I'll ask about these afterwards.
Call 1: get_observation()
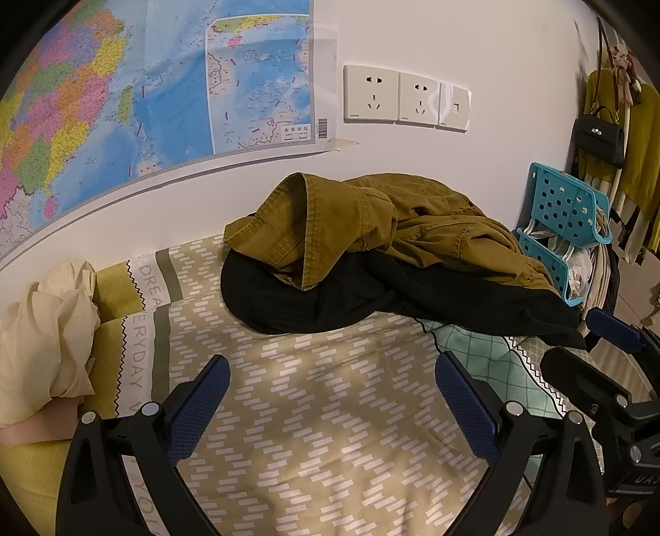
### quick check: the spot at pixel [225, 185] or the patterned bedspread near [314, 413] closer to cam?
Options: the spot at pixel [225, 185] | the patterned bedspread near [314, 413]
the patterned bedspread near [314, 413]

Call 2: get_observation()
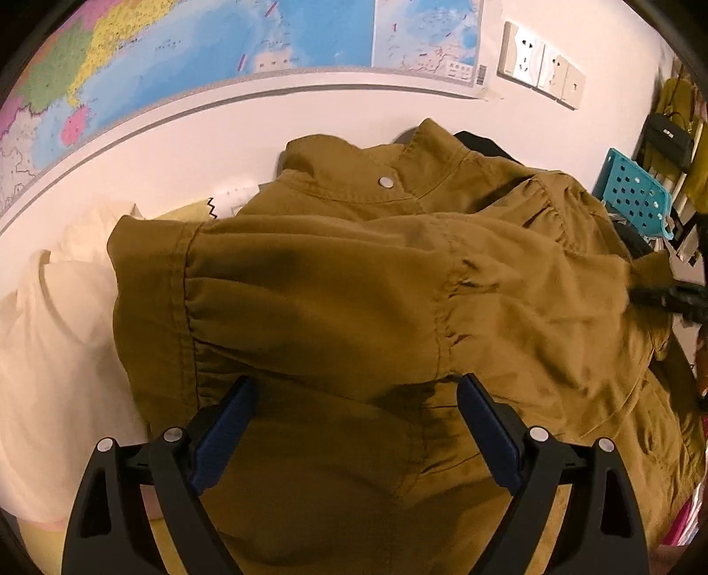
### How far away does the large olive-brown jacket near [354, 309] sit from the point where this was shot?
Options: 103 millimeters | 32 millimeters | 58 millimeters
103 millimeters

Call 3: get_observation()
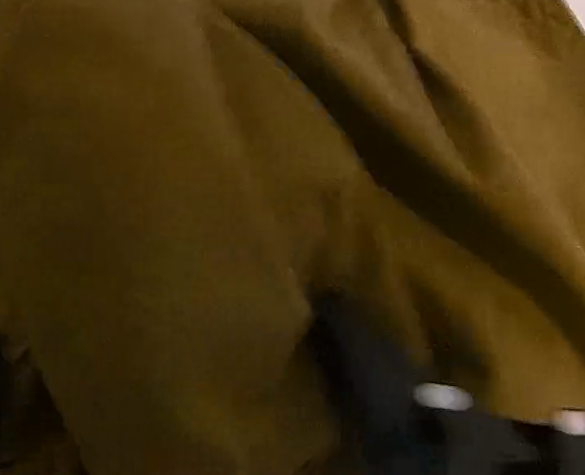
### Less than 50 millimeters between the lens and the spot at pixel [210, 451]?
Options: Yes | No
No

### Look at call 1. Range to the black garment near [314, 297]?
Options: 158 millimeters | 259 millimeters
259 millimeters

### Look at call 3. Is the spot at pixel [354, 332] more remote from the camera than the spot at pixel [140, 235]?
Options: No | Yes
Yes

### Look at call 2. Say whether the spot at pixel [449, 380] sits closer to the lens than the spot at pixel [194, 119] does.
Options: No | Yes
Yes

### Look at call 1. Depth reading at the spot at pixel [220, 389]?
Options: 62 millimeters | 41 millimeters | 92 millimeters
92 millimeters

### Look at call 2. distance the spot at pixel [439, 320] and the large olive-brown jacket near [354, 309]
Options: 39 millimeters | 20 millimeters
39 millimeters

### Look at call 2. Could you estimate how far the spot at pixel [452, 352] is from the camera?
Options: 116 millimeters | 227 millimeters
116 millimeters

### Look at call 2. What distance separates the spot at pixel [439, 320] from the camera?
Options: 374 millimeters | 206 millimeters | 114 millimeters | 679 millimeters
114 millimeters

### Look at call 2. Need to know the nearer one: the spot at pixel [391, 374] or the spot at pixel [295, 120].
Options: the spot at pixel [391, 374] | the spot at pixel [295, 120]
the spot at pixel [391, 374]

